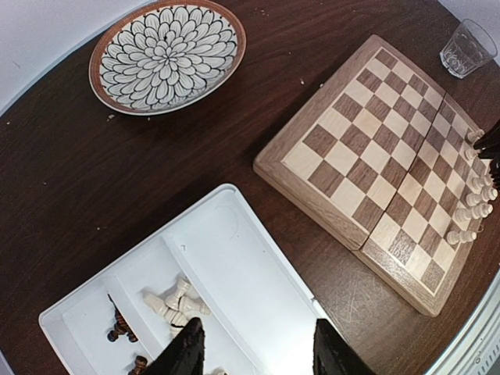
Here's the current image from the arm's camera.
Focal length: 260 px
Along where the gripper points, the separation between its tips and the white two-compartment tray at <216, 245> is 16 cm.
Among the round flower-patterned plate at <173, 51> and the square checked wooden chessboard at <369, 159>, the end effector's fingertips are closer to the square checked wooden chessboard.
Centering the tool tip on the white two-compartment tray at <216, 245> calls for a sideways translation of 4 cm left.
